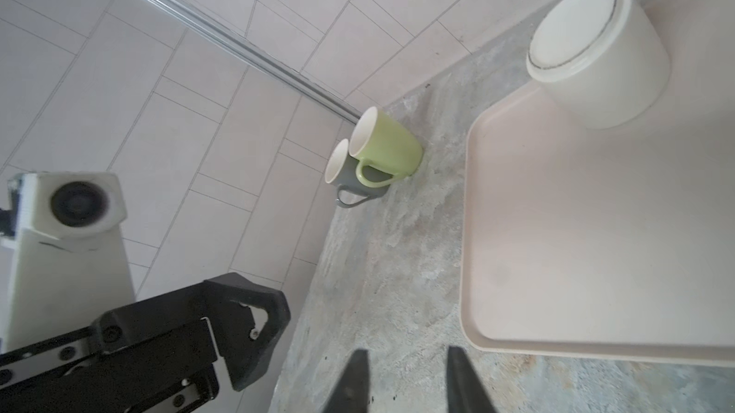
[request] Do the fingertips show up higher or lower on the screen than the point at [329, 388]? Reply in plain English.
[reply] The fingertips are higher in the picture.
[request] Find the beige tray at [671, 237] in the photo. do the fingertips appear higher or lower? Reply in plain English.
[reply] In the photo, the fingertips appear lower than the beige tray at [671, 237].
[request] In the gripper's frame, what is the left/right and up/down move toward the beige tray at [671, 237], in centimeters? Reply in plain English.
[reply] The alignment correction needed for the beige tray at [671, 237] in gripper coordinates is 18.3cm right and 4.1cm down.
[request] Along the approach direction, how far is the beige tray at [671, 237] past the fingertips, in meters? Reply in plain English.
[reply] The gripper's remaining advance to be level with the beige tray at [671, 237] is 0.118m.
